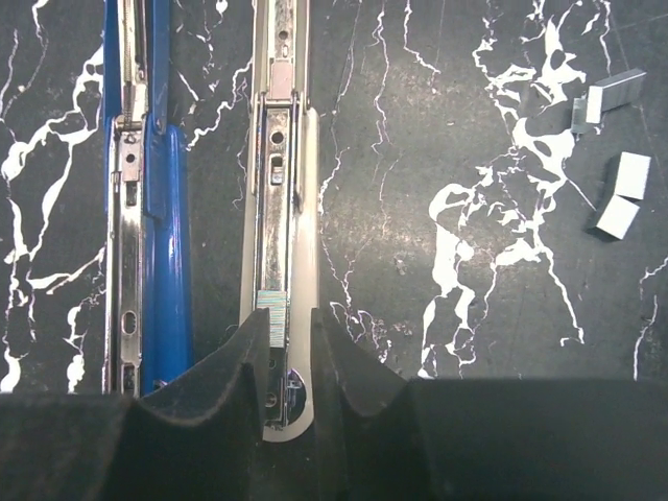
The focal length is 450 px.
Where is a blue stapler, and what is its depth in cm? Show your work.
Position in the image: (146, 251)
Opposite edges: (106, 198), (185, 198)
Apparent span = 185 - 106 = 79 px
Actual span ≈ 3.5 cm
Depth = focal length · actual span / apparent span = 450 · 3.5 / 79 = 19.9 cm
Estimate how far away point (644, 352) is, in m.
0.195
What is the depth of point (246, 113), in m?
0.220
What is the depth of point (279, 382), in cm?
18.5
